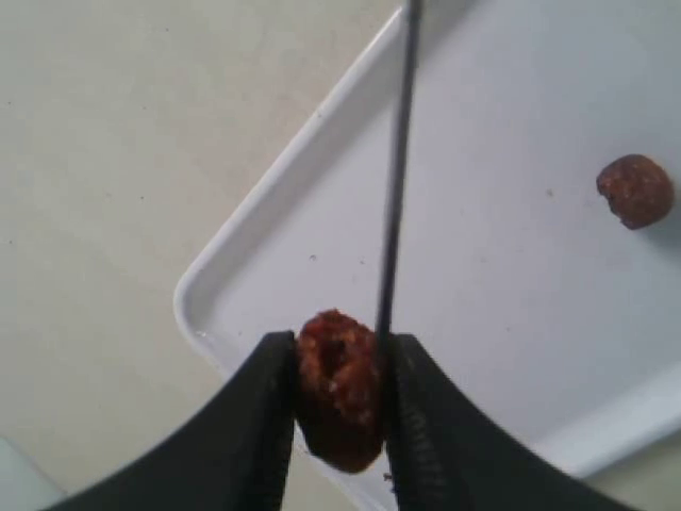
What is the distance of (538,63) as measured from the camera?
19.3cm

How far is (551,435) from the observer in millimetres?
240

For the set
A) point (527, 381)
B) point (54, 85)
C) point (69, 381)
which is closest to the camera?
point (527, 381)

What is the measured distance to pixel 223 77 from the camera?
0.24 metres

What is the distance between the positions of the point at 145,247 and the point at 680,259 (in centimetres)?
24.9

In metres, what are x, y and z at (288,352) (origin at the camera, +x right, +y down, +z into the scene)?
(-0.010, 0.024, 0.105)

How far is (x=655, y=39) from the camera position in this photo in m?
0.18

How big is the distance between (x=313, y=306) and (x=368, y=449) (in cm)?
15.8

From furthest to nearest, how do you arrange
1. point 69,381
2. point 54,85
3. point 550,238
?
point 69,381 > point 54,85 > point 550,238

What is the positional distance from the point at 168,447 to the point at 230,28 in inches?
7.76

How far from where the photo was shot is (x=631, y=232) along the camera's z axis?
0.660 ft

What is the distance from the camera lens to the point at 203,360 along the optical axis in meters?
0.30

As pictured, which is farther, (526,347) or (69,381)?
(69,381)

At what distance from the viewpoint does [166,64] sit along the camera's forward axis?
0.24 m

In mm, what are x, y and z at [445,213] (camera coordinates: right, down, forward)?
(45, -8, 222)

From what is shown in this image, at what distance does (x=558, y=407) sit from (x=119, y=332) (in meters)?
0.24

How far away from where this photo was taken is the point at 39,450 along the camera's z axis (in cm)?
38.0

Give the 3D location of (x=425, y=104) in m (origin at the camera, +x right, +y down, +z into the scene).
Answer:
(0.035, -0.051, 0.211)

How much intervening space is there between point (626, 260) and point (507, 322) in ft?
0.17

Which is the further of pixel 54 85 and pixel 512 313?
pixel 54 85

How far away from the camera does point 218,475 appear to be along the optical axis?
6.5cm

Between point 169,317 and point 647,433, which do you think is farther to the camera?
point 169,317

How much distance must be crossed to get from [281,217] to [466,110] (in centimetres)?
9.8
